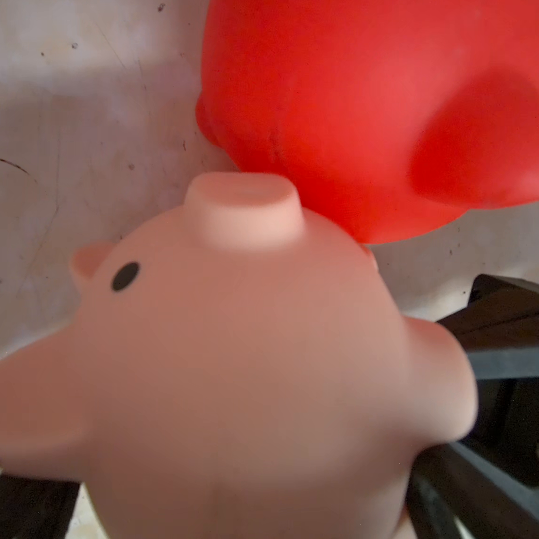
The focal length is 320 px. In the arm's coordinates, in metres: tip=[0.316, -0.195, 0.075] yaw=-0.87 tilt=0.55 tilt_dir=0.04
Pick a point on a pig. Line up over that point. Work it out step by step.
Pig: at (382, 86)
Spot straight below the gripper: (191, 358)
Offset right in the picture ≈ 0.023 m
Offset up in the picture ≈ 0.086 m
Picture right, in the arm's axes = (cos(yaw), sin(yaw)) = (cos(-0.87), sin(-0.87)) = (0.645, -0.764)
Picture up, in the arm's axes = (-sin(yaw), cos(yaw)) = (0.764, 0.645)
Move = offset right × picture right + offset up × picture up = 0.023 × (0.645, -0.764) + 0.086 × (0.764, 0.645) = (0.081, 0.038) m
Goal = tip + move = (0.316, -0.195) + (0.081, 0.038) = (0.397, -0.157) m
Length of the move = √(0.081² + 0.038²) = 0.089 m
Already lined up (within 0.02 m)? 0.089 ≥ 0.02, so no
